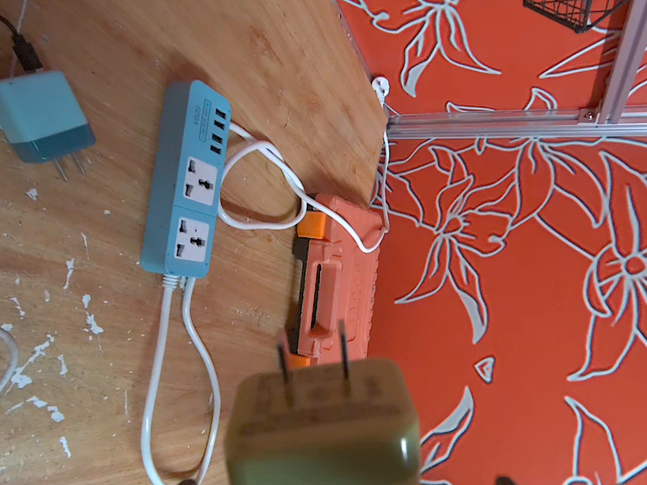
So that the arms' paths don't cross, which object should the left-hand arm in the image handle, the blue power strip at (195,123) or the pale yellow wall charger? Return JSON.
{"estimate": "the blue power strip"}

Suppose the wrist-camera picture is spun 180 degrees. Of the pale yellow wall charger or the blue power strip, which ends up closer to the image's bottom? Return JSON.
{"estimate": "the blue power strip"}

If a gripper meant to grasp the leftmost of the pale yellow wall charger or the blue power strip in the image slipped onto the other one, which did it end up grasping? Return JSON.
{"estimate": "the pale yellow wall charger"}

